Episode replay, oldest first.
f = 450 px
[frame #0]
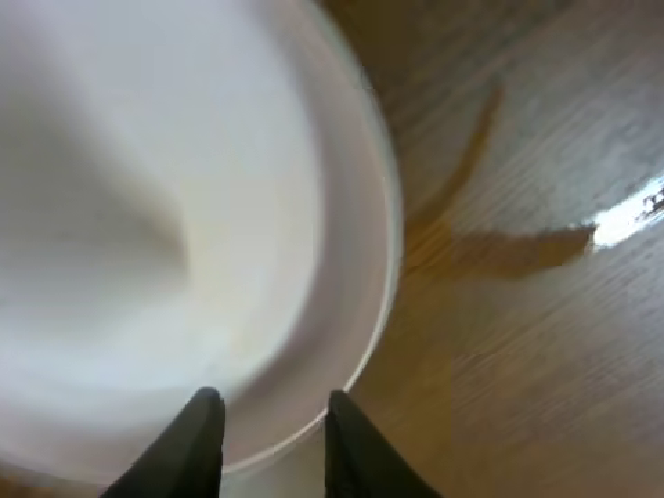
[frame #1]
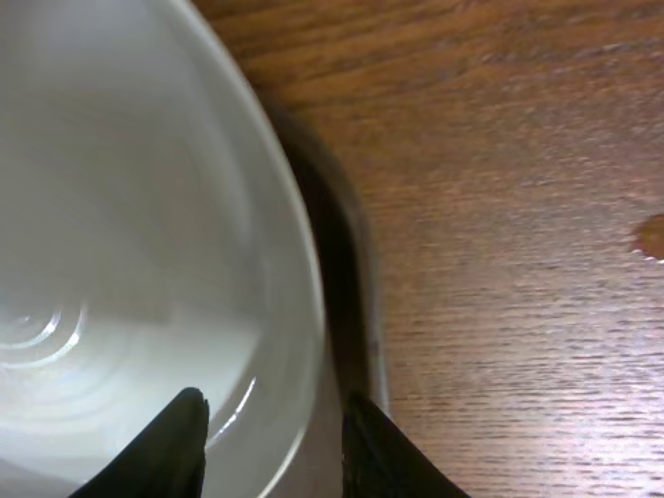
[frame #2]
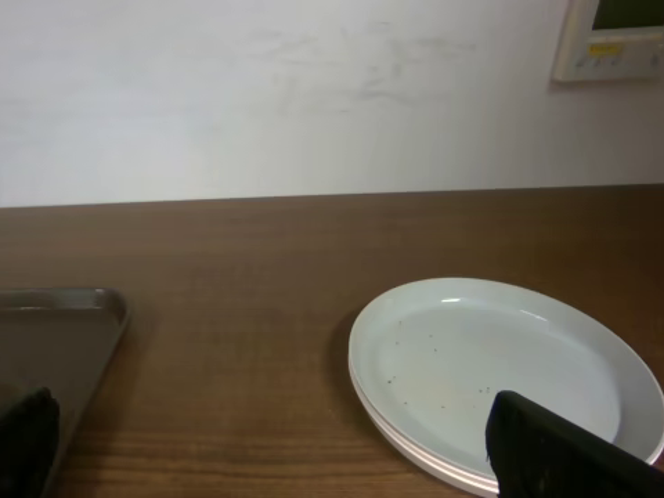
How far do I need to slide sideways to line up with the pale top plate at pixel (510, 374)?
right 0.17 m
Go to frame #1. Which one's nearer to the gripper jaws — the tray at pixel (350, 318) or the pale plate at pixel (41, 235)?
the tray
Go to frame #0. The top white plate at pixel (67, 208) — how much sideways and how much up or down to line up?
left 0.07 m, then up 0.02 m
